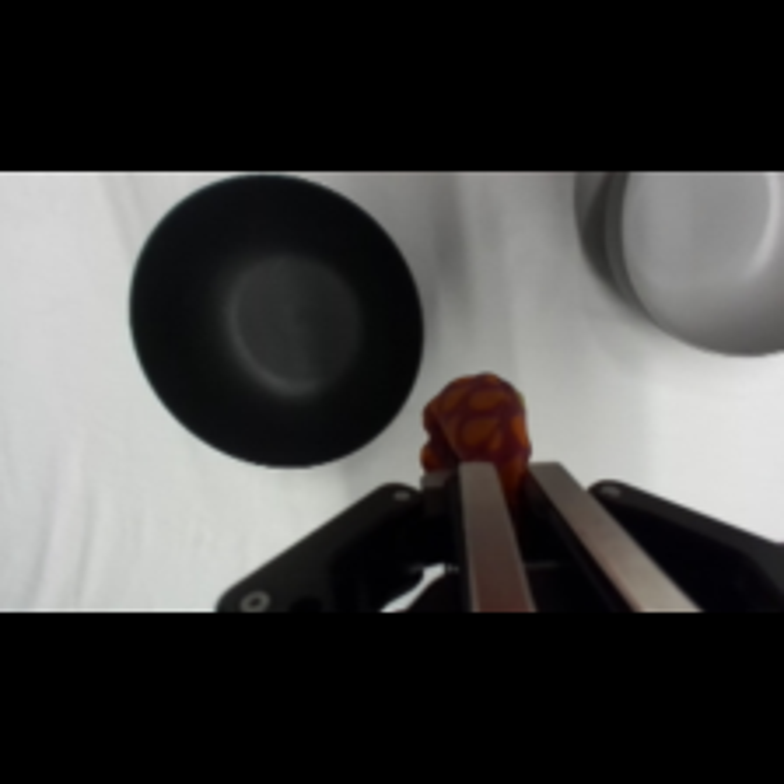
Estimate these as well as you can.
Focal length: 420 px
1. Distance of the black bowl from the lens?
It's roughly 311 millimeters from the lens.
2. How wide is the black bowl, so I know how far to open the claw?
176 millimeters or so.
